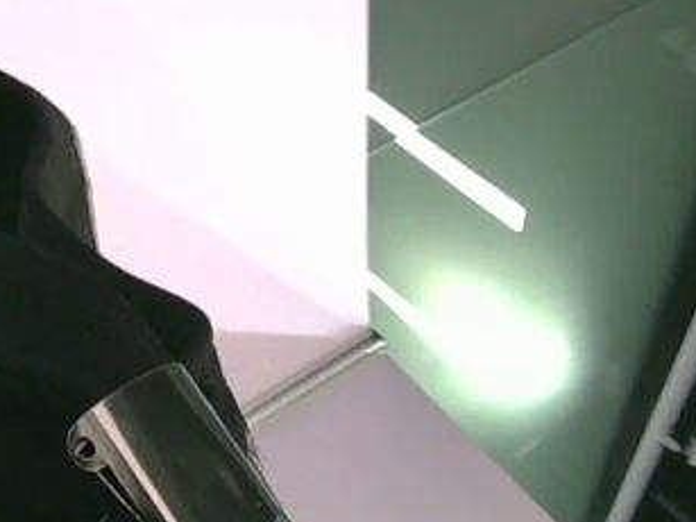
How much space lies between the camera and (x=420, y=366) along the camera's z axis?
1546 mm

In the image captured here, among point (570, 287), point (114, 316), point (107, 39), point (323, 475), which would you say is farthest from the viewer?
point (570, 287)

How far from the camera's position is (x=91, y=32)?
0.704 metres

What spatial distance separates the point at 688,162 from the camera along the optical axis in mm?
1690

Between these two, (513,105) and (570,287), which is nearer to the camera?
(513,105)

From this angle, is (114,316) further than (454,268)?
No

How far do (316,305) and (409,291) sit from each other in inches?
11.07

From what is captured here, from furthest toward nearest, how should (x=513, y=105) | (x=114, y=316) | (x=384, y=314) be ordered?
(x=384, y=314) > (x=513, y=105) > (x=114, y=316)

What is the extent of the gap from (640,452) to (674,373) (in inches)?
16.36

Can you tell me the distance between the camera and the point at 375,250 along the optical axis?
4.108ft

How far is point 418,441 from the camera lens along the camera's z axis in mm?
1159

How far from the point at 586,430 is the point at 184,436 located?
231.7 cm

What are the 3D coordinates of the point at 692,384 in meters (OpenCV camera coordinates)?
(0.861, 0.319, 2.350)

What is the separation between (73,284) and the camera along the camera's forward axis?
120 mm

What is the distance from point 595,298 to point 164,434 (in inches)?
70.43

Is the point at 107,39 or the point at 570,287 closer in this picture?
the point at 107,39

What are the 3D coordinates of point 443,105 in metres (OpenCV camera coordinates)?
(0.114, -0.190, 1.155)

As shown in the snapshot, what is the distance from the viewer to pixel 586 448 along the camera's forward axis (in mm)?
2402

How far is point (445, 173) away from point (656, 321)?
106.0cm

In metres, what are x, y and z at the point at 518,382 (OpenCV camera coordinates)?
(0.341, 0.250, 1.849)

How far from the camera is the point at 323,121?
0.936 meters

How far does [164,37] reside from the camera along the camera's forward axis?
0.752 metres

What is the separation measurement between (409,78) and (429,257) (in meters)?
0.347
